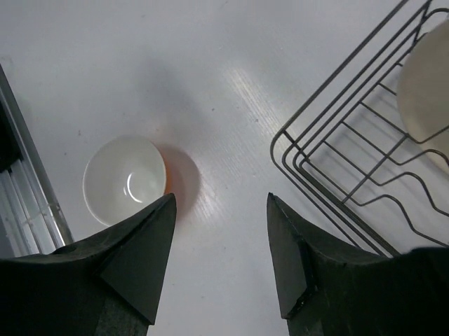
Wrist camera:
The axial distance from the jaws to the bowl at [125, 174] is 0.166 m.
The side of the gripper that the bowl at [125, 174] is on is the left.
